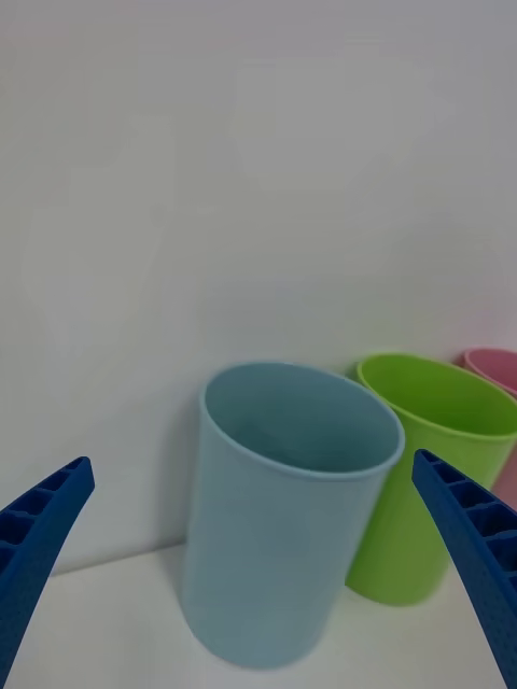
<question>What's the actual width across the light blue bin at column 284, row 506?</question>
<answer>14.5 cm</answer>
